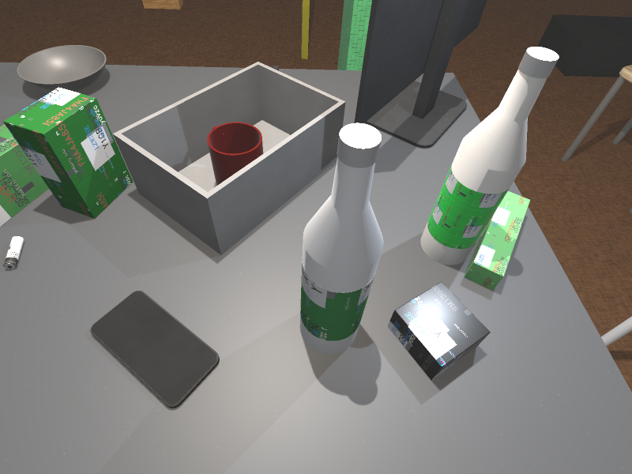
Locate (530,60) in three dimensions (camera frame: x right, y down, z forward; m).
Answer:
(0.205, -0.169, 0.359)

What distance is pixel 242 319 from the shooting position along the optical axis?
1.631 feet

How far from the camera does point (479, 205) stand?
470mm

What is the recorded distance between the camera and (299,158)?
0.599 m

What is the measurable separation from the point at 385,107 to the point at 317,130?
289mm

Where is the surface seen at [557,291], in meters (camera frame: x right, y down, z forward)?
(0.354, 0.079, 0.550)

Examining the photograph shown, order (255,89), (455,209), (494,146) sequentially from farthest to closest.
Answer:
(255,89) > (455,209) > (494,146)

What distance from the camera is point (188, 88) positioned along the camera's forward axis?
0.847 m

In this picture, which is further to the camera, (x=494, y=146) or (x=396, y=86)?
(x=396, y=86)

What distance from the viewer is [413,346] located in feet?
1.513

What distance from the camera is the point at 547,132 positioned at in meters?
2.012

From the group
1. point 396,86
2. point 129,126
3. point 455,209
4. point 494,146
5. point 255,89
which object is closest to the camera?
point 494,146

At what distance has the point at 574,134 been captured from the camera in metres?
2.010

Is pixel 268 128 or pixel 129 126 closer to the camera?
pixel 129 126

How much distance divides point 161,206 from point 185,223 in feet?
0.189

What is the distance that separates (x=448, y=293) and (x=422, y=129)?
1.369 feet

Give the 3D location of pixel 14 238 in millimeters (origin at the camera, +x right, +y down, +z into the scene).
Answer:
(-438, 2, 545)

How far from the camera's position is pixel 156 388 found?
16.90 inches

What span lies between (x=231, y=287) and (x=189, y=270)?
69 mm

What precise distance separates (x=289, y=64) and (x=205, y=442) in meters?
2.338

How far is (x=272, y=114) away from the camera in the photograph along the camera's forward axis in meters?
0.749

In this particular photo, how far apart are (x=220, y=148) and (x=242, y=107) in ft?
0.459
